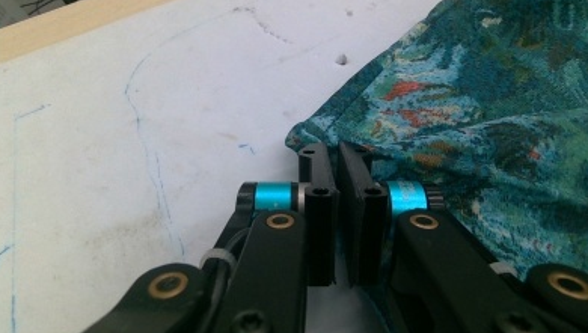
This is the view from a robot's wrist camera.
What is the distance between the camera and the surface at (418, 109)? 11.9 cm
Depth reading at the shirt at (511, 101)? 11.4 cm
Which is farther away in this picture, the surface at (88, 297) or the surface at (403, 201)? The surface at (88, 297)
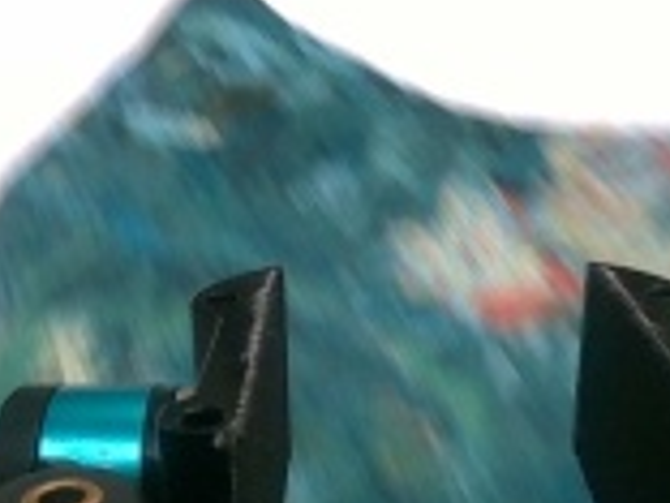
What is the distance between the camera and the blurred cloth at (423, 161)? 24.6 cm
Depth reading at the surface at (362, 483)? 18.0 cm
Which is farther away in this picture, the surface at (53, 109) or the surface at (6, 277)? The surface at (53, 109)
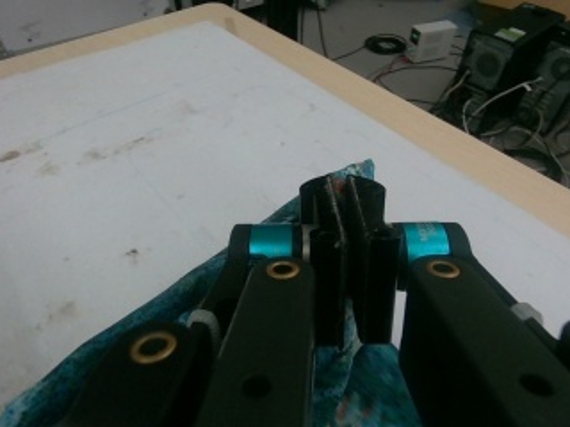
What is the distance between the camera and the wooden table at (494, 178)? 33.9 cm
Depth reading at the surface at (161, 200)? 30.4 cm
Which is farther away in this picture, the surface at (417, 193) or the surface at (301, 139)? The surface at (301, 139)
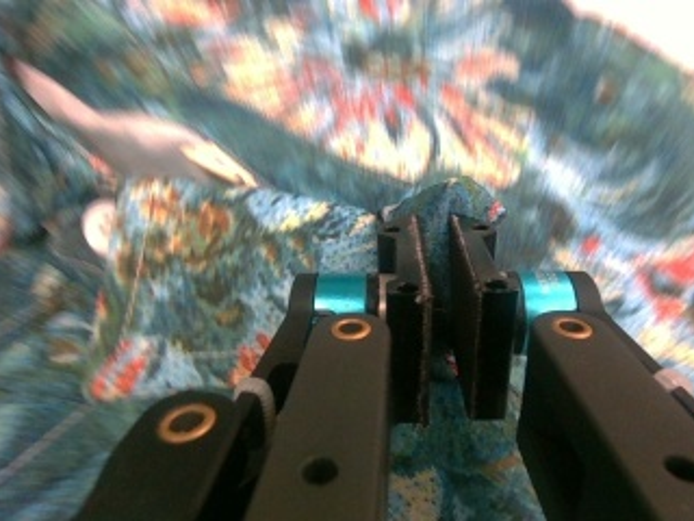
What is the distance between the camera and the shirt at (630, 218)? 14.4 cm
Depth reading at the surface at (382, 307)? 8.6 cm
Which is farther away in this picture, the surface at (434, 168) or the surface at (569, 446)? The surface at (434, 168)
